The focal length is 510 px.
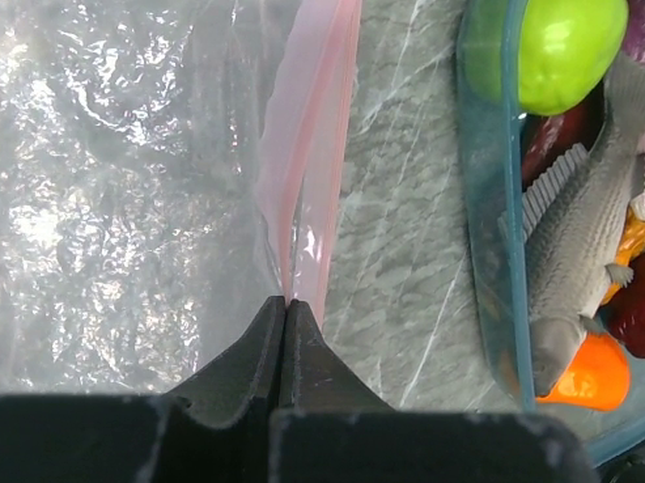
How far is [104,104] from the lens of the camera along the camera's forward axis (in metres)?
0.237

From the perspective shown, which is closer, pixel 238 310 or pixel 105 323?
pixel 105 323

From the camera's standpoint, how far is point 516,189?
0.846ft

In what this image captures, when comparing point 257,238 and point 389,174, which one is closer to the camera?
point 257,238

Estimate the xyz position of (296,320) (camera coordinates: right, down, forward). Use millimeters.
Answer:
(-6, 19, 123)

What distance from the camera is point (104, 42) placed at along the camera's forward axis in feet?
0.756

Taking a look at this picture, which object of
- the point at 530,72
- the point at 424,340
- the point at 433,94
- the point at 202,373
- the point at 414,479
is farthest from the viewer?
the point at 424,340

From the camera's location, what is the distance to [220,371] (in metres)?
0.090

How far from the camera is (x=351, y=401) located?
7.8cm

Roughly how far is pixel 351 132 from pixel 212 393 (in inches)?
9.26

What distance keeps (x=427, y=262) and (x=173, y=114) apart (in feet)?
0.622

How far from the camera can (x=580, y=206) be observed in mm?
303

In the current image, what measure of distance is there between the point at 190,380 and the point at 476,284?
0.301 m

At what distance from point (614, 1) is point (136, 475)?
11.68 inches

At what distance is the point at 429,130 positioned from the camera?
0.320 metres

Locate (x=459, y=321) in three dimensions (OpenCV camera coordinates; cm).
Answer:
(10.1, 5.9, 37.7)

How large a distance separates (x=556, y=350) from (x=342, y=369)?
0.263m

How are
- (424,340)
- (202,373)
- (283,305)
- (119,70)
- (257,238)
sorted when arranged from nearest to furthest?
(202,373) → (283,305) → (119,70) → (257,238) → (424,340)

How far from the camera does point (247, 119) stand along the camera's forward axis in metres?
0.269

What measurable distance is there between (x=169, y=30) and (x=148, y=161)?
0.206 feet

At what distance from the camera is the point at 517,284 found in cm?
28.2

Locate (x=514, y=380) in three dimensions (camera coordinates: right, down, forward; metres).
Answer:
(0.125, 0.090, 0.332)

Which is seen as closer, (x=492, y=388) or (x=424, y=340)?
(x=424, y=340)
